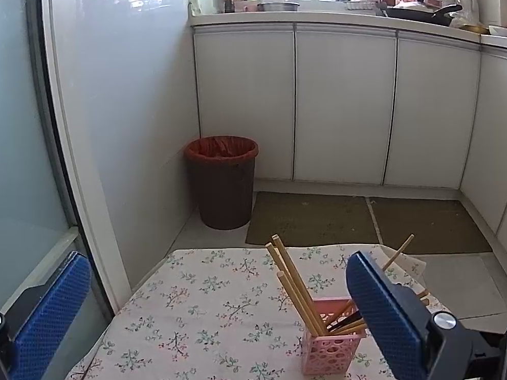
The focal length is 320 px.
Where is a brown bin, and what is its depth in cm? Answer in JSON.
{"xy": [218, 162], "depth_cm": 106.0}
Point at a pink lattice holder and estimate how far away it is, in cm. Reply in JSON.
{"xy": [323, 353], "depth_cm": 35.6}
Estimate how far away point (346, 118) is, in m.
1.18
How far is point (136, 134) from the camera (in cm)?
84.2
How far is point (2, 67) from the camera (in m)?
0.29
